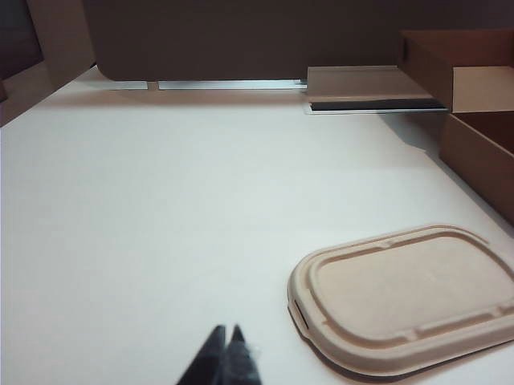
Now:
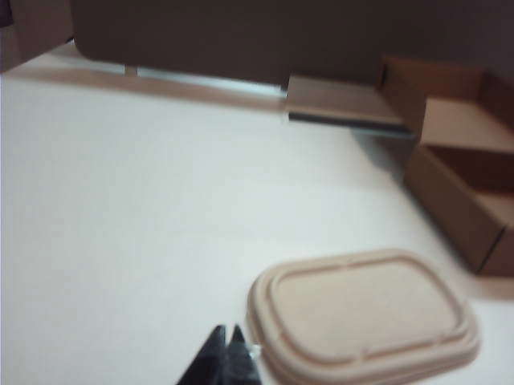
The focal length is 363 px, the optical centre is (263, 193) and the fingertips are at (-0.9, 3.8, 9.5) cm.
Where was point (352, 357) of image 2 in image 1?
[403, 336]
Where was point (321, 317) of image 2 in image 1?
[366, 299]
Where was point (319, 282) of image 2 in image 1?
[360, 265]
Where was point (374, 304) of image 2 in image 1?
[422, 281]
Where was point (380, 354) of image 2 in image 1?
[434, 331]
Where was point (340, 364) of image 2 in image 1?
[391, 344]
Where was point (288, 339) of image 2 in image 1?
[333, 324]
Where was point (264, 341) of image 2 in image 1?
[307, 328]
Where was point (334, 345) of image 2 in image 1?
[382, 326]
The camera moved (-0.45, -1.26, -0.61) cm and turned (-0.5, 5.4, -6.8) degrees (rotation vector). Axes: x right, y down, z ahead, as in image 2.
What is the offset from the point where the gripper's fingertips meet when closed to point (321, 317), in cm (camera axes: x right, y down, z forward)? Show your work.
Match in image 1: (366, 299)
Lens distortion: small
Corrected for the turn = (366, 299) rotated by (0.5, -5.4, 6.8) degrees = (317, 303)
Disparity in y = 303 - 317 = -14 px
Pixels from centre = 303 - 193 = 110 px
Depth = (focal length * move down - pixels from centre * move ahead) / disparity = (363 * (-1.26) - 110 * (-0.61)) / (-14) = (-457.38 - (-67.1)) / (-14) = -390.28 / (-14) = 27.9 cm
Right of the camera = (x - centre x) * depth / focal length = (321 - 263) * 27.9 / 363 = 4.5 cm
Down from the camera = (y - centre y) * depth / focal length = (317 - 193) * 27.9 / 363 = 9.5 cm
From the fingertips = (right, down, depth) - fingertips = (4.5, 9.5, 27.9) - (-0.9, 3.8, 9.5) = (5.4, 5.7, 18.4) cm
Is that point where the fingertips would close? no
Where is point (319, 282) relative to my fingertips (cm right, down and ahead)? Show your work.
Match in image 1: (360, 265)
Lens distortion: small
Corrected for the turn = (360, 265) rotated by (0.5, -5.4, 6.8) degrees = (315, 269)
Disparity in y = 269 - 282 = -13 px
Pixels from centre = 269 - 193 = 76 px
Depth = (focal length * move down - pixels from centre * move ahead) / disparity = (363 * (-1.26) - 76 * (-0.61)) / (-13) = (-457.38 - (-46.36)) / (-13) = -411.02 / (-13) = 31.6 cm
Right of the camera = (x - centre x) * depth / focal length = (319 - 263) * 31.6 / 363 = 4.9 cm
Down from the camera = (y - centre y) * depth / focal length = (282 - 193) * 31.6 / 363 = 7.7 cm
From the fingertips = (right, down, depth) - fingertips = (4.9, 7.7, 31.6) - (-0.9, 3.8, 9.5) = (5.8, 3.9, 22.1) cm
Is that point where the fingertips would close? no
